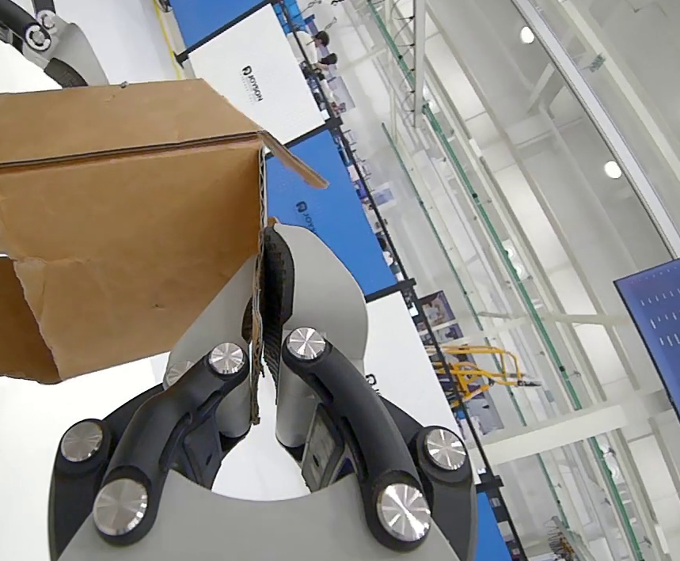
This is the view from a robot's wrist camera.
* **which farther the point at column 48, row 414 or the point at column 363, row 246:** the point at column 363, row 246
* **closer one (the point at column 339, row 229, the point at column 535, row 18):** the point at column 339, row 229
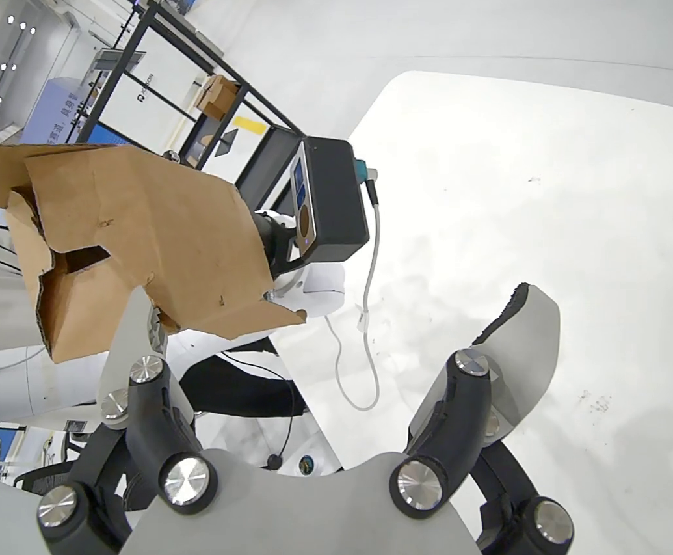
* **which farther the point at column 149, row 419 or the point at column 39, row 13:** the point at column 39, row 13
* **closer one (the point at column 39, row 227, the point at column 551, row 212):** the point at column 39, row 227
